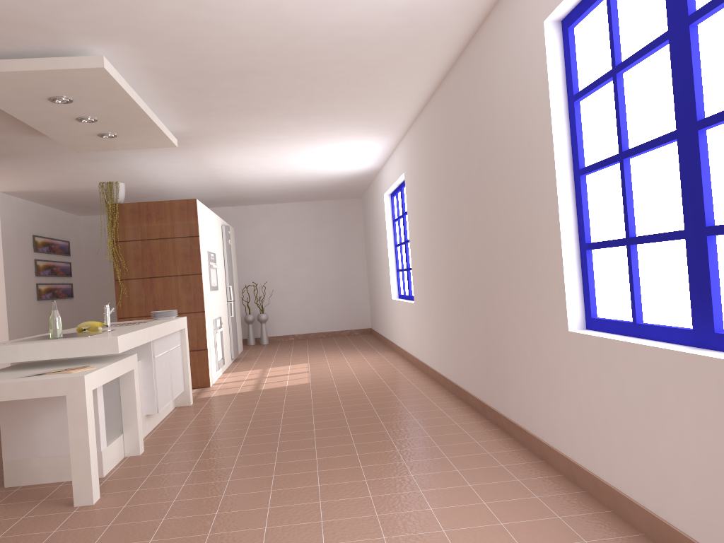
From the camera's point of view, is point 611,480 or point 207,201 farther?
point 207,201

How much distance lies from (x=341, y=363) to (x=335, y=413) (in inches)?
111

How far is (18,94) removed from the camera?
13.1ft

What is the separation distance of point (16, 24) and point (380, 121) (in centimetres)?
334

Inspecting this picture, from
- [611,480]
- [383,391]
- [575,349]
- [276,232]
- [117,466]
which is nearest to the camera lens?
[611,480]

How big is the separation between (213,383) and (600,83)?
539cm

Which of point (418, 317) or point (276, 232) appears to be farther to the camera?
point (276, 232)

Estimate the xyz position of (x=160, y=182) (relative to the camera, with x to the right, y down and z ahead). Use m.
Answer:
(-2.68, -1.18, 8.35)

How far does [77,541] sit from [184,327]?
119 inches

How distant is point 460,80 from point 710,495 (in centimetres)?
318

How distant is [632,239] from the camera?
2.43 meters

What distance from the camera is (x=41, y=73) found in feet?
12.0

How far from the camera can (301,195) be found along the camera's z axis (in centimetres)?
1059

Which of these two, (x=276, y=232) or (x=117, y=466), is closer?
(x=117, y=466)

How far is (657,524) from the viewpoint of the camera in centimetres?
223

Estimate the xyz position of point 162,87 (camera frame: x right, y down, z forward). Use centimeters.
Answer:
(-143, -132, 449)

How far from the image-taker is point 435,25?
3.75 m

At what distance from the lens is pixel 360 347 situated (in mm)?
9315

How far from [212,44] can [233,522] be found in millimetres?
2692

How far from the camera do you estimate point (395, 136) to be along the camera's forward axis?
6.63 metres

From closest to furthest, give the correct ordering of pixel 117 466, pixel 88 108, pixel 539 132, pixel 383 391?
pixel 539 132
pixel 117 466
pixel 88 108
pixel 383 391

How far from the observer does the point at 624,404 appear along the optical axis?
95.0 inches

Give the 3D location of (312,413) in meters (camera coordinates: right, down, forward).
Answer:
(-0.38, 1.11, 4.91)
